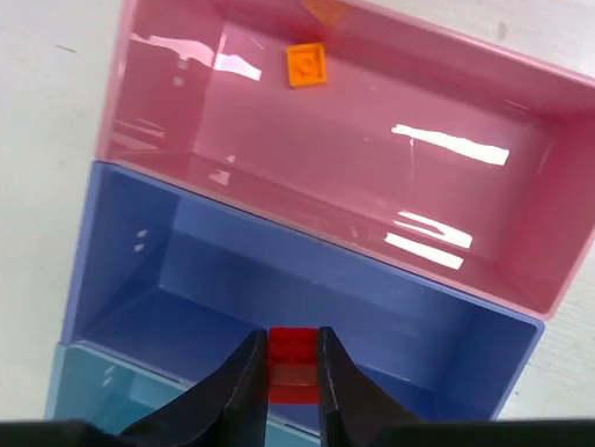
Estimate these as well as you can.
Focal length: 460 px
remaining gripper advance to the dark blue bin at 181,272 (m)	0.08
fingertip-to-small orange brick at 306,58 distance (m)	0.12
required lateral move for the pink bin at 461,160	right
gripper advance needed to reach the pink bin at 461,160 (m)	0.09
